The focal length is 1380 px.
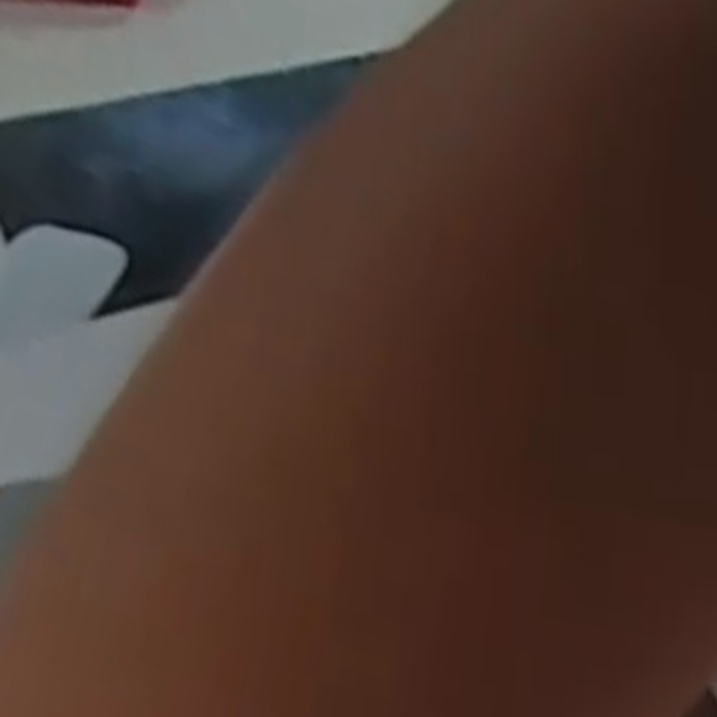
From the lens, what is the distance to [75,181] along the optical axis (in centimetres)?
31.6

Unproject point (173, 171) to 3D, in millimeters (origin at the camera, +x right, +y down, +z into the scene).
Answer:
(-42, -43, 313)

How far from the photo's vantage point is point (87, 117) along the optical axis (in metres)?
0.335

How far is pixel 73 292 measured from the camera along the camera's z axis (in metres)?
0.291

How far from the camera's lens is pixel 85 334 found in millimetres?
284

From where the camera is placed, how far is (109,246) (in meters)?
0.301

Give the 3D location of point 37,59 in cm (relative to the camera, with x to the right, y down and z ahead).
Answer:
(-9.2, -8.6, 39.6)

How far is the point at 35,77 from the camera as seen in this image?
394 millimetres

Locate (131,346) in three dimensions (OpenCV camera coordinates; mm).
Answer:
(-45, -3, 281)

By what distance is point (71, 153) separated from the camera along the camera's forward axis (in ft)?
1.067

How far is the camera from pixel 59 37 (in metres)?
0.398

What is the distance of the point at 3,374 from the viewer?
27.8 cm
